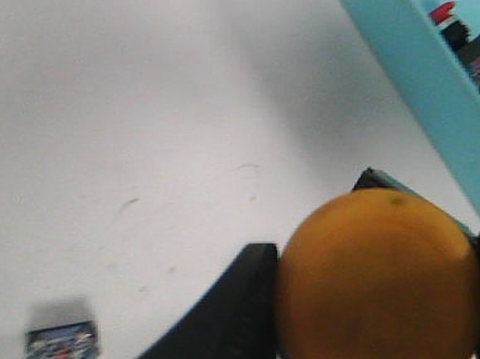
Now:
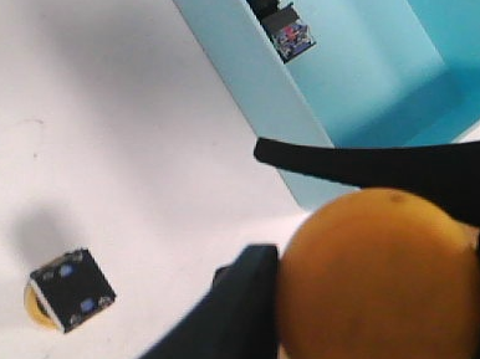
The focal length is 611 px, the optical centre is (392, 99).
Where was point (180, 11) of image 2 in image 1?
[374, 51]
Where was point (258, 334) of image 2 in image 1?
on the gripper
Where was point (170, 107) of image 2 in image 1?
[369, 147]
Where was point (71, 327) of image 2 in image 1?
out of view
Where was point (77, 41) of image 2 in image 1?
[285, 87]
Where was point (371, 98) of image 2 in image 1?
out of view
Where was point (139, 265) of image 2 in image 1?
hidden
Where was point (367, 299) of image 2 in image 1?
moved
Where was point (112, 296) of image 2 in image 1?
hidden
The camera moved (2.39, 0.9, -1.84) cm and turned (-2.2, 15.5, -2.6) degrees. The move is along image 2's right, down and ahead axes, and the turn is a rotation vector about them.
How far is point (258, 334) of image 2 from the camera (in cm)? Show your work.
In image 1: it moves with the camera, so can't triangulate
Estimated depth ≈ 9.9 cm
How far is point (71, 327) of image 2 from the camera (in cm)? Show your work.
In image 1: out of view, so can't triangulate
Estimated depth ≈ 32.2 cm
